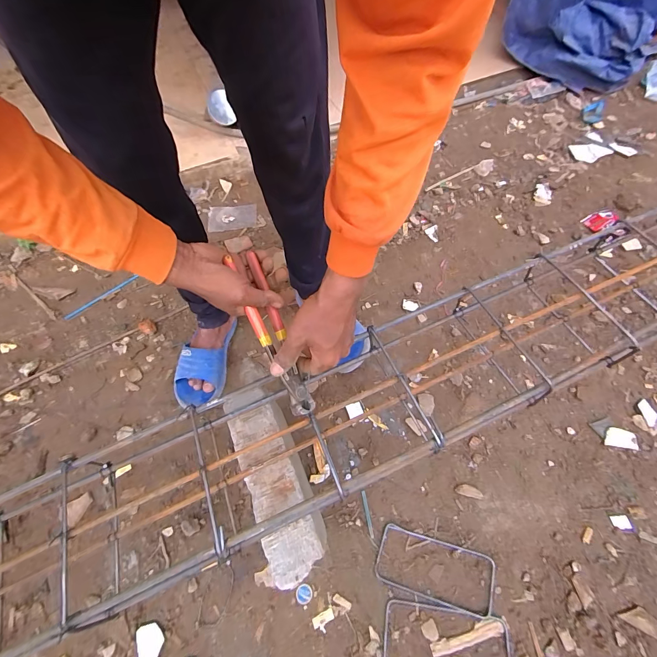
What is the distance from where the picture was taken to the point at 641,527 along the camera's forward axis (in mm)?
593

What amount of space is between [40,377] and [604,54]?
1975mm

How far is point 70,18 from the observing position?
34.3 cm

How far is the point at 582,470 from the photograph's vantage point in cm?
64.5

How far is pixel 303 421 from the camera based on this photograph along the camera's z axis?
0.449m

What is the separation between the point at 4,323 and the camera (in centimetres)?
88.4

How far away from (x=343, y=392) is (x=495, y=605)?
0.452 m

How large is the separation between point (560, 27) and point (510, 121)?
34.6 centimetres

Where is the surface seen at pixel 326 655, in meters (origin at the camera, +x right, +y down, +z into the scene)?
(-0.003, 0.528, 0.534)

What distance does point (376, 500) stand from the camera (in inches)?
25.40

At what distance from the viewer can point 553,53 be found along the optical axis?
115.7cm

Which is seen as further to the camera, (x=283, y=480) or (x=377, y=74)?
(x=283, y=480)

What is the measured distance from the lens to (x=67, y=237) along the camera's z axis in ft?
0.985

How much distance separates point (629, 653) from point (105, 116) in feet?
3.496

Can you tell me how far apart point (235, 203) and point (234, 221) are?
77mm

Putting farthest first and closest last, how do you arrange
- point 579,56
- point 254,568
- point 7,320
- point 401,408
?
point 579,56
point 7,320
point 401,408
point 254,568

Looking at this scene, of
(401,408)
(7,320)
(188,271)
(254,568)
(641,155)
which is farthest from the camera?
(641,155)

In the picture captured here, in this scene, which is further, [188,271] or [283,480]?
[283,480]

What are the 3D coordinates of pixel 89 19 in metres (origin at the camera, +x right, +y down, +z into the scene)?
(-0.252, -0.326, 0.348)

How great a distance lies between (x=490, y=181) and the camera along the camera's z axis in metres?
1.031

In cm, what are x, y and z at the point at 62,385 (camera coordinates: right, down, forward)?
(-64.2, 13.7, 79.6)

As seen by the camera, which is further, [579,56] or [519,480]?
[579,56]

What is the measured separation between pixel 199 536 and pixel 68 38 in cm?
75.2
